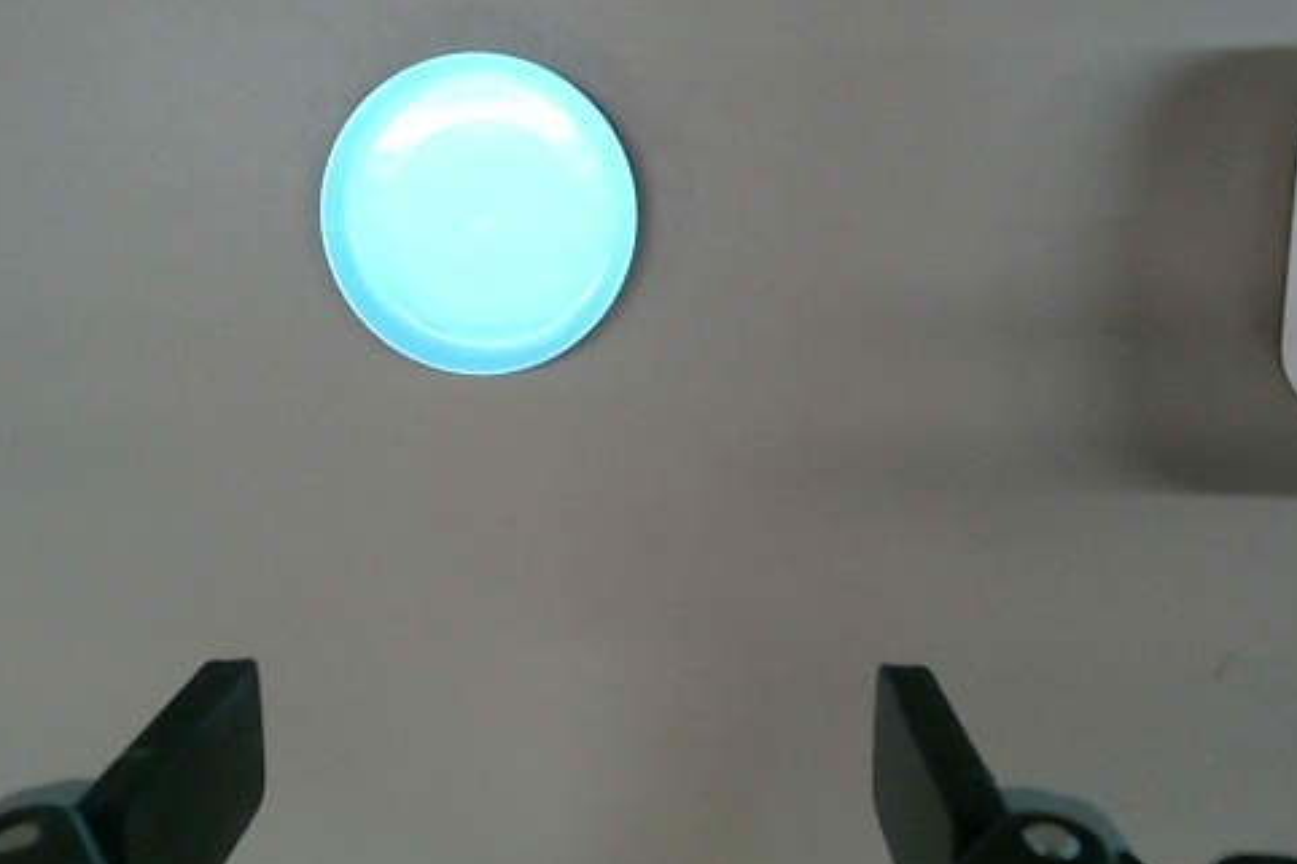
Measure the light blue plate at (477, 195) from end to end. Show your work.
Physical size ≈ 18.4 cm
Endpoints: (478, 55), (478, 372)
Size in pixels = 372 - 55 = 317 px
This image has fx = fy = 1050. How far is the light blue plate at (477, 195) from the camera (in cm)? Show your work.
Depth = focal length · physical size / size in pixels = 1050 · 18.4 / 317 = 60.9 cm
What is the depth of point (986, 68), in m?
0.589
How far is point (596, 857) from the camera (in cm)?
67.5
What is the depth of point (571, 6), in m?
0.600
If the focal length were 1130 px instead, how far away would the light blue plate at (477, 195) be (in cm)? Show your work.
Depth = focal length · physical size / size in pixels = 1130 · 18.4 / 317 = 65.6 cm
